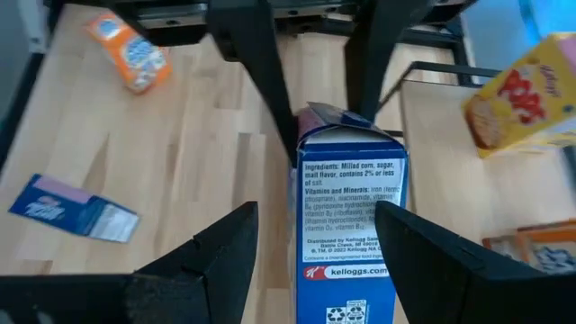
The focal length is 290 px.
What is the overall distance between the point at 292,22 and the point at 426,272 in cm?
14.4

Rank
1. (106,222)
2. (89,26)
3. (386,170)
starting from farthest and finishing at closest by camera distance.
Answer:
(89,26)
(106,222)
(386,170)

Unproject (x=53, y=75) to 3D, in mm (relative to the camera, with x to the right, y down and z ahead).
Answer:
(-383, -138, 459)

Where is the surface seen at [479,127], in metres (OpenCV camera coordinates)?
(0.214, -0.040, 0.335)

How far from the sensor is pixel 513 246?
0.27m

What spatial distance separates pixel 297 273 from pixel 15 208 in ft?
1.05

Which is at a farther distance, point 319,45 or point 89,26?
point 319,45

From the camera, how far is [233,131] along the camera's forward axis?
46.9cm

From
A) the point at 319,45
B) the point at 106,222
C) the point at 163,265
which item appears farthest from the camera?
the point at 319,45

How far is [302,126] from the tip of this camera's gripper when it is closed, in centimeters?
4.1

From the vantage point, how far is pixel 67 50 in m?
0.48

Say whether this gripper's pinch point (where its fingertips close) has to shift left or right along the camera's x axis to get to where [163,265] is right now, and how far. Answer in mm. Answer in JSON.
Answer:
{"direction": "left", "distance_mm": 38}

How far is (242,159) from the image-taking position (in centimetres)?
45.6

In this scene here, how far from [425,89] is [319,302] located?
0.33m

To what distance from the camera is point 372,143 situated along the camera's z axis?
0.10 m

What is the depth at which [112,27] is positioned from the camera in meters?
0.36

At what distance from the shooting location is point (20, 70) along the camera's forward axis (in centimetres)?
45.5

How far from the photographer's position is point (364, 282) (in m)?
0.11

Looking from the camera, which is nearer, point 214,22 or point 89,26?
point 214,22

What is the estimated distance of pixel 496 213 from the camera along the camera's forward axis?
318 millimetres

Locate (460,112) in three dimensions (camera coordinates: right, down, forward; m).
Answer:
(0.204, -0.060, 0.357)

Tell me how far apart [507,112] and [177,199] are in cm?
42.1

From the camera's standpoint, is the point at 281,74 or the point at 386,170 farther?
the point at 281,74

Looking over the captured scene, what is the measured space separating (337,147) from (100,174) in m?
0.43

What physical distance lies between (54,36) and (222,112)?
0.31 m

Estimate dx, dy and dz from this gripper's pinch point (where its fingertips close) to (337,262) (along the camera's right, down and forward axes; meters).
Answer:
(0.006, 0.019, 0.001)

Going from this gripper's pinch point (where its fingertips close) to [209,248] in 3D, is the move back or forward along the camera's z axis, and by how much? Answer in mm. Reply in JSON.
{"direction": "back", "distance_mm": 40}
